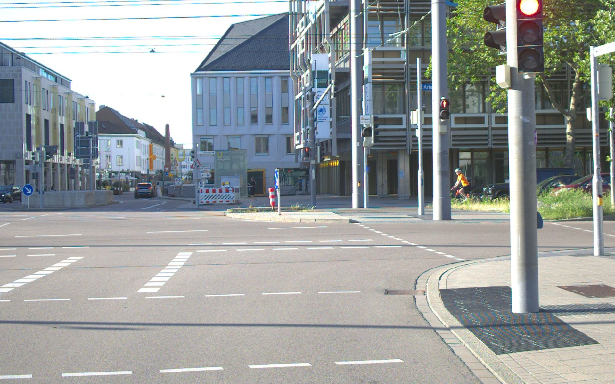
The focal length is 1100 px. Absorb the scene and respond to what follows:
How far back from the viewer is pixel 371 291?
13.7 meters

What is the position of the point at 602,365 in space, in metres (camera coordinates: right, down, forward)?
(2.26, 1.34, 8.34)

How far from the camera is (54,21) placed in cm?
3649

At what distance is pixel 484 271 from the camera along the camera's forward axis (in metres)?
16.0

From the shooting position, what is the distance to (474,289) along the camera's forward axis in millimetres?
13906

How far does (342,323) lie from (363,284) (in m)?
3.45

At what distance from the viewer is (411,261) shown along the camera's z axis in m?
18.4

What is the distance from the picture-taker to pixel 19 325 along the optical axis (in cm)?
1071

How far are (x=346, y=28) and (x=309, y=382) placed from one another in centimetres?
6650

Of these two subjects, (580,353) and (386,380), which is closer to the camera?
(386,380)

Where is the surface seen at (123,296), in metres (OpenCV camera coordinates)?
(-2.20, 1.30, 13.24)

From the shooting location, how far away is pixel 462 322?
11.0 m

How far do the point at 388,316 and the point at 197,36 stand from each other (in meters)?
23.9

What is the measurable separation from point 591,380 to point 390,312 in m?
4.04

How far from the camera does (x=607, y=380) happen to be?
7.79 meters

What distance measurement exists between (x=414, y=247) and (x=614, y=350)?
1237 centimetres

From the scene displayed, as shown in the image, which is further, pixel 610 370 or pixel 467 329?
pixel 467 329

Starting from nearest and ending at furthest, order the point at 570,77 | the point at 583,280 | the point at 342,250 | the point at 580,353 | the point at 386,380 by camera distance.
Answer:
the point at 386,380 → the point at 580,353 → the point at 583,280 → the point at 342,250 → the point at 570,77

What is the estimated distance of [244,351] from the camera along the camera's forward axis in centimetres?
932

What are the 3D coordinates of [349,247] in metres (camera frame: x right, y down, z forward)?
(0.86, 1.15, 21.27)

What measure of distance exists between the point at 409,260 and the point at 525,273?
2.89 meters

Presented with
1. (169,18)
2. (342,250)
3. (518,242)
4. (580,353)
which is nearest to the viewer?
(580,353)

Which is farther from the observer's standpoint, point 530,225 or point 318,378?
point 530,225
